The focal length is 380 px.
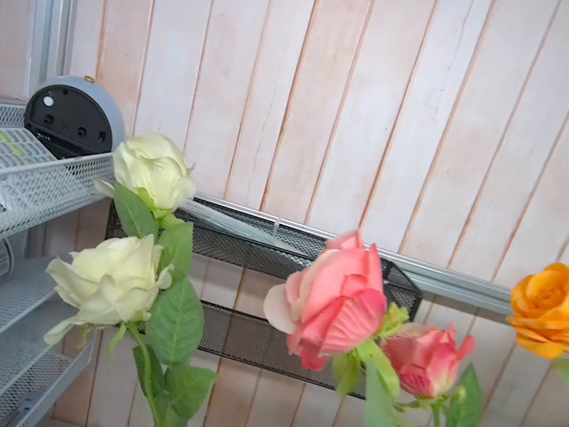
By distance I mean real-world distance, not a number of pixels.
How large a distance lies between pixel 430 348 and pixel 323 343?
11.5cm

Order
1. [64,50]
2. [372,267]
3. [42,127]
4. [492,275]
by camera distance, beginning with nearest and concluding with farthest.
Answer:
[372,267]
[42,127]
[64,50]
[492,275]

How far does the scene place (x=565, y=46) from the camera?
1.639ft

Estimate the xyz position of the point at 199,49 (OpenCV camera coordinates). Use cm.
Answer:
(-10.6, -18.6, 48.4)

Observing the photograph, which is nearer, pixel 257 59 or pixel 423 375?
pixel 423 375

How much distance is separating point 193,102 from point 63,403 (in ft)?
1.589

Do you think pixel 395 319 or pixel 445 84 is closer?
pixel 395 319

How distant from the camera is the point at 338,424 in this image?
1.933 feet

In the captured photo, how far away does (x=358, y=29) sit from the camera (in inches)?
19.21

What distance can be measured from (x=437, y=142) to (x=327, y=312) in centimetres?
38.0

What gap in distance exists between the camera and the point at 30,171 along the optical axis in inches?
10.84

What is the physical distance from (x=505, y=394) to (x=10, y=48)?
0.795 metres

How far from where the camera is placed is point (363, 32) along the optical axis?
1.604 feet

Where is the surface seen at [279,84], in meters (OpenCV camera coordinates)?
(-0.008, -0.149, 0.497)

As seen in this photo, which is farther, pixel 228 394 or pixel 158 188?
pixel 228 394

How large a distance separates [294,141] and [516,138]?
28.7cm

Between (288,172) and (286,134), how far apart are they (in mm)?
46

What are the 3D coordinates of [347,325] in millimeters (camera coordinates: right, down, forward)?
(34, 59, 209)

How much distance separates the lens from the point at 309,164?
0.519 meters

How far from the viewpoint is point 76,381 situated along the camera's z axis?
0.567 meters

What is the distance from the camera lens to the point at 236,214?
1.627ft

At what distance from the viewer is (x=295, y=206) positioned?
530 mm

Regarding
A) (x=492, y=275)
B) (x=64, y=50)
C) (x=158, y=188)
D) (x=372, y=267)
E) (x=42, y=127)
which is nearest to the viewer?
(x=372, y=267)
